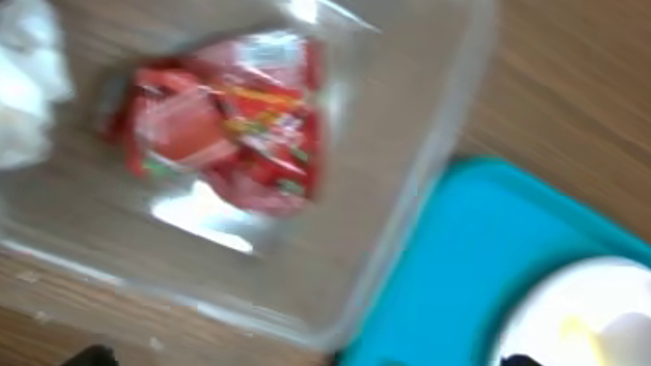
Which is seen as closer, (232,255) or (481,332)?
(232,255)

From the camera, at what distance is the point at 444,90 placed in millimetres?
254

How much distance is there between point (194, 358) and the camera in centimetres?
33.3

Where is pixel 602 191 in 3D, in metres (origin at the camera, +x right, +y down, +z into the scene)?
(0.202, 0.006, 0.413)

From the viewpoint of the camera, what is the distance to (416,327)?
0.374 m

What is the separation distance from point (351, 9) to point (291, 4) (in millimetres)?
36

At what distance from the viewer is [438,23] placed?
10.94 inches

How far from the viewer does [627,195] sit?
0.421m

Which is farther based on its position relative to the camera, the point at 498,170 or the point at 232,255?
the point at 498,170

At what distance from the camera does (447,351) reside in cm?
38.5

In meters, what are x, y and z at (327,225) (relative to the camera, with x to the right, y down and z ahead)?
(0.001, 0.027, 0.348)

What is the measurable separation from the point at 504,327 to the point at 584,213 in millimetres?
97

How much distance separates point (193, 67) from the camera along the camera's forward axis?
0.924 ft

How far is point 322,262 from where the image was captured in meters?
0.350

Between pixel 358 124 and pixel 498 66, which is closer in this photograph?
pixel 358 124

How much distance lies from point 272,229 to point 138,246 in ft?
0.256

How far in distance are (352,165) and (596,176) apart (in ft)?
0.624

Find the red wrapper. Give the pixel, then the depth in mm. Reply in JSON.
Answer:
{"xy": [231, 124], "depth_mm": 283}

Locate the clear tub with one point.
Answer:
(456, 90)
